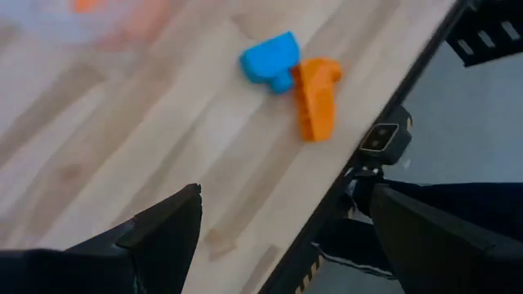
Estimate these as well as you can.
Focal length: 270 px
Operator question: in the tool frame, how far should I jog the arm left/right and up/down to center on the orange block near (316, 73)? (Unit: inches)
right 2.0; up 1.3

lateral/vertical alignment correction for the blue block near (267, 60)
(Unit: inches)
left 0.3; up 1.9

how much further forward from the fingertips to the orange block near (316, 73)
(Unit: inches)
8.7

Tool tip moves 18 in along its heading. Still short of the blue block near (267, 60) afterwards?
No.

